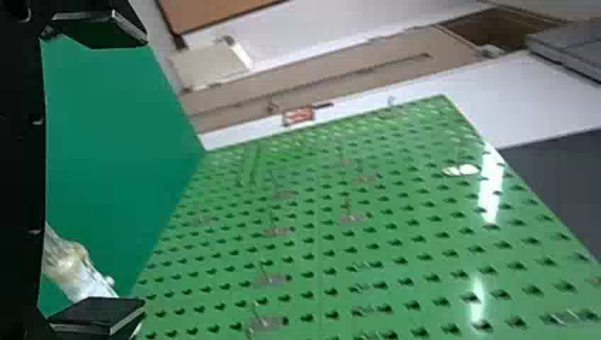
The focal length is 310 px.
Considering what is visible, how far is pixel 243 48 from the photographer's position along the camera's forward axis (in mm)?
2963

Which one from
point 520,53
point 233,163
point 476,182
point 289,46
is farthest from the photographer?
point 289,46

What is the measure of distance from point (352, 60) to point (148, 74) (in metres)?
1.46

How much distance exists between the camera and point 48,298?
0.61 meters

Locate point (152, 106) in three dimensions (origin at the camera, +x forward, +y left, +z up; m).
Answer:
(1.040, 0.511, 0.225)

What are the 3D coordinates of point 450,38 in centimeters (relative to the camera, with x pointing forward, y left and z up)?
(197.3, -96.2, 87.2)

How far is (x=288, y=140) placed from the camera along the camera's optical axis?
1.21m

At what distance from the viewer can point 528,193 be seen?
2.239 ft

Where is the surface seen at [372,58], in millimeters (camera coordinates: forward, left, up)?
(2053, -471, 768)

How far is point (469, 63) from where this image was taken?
156.8 centimetres

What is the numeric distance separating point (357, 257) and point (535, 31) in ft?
6.54

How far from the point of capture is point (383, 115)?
115.9 centimetres

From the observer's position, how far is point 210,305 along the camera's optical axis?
67.9 cm

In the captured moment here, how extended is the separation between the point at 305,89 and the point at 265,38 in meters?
1.31

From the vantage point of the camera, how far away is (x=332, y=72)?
2.04 meters

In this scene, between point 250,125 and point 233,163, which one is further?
point 250,125

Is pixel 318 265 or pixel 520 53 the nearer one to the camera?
pixel 318 265

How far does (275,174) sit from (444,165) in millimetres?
520

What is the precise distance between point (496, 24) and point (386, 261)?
2.31 m

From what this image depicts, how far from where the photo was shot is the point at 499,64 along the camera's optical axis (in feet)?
4.82

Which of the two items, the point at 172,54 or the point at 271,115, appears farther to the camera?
the point at 172,54

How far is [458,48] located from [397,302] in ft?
5.65

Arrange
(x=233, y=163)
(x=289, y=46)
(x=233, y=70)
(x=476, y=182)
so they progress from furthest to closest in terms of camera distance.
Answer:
(x=289, y=46), (x=233, y=70), (x=233, y=163), (x=476, y=182)
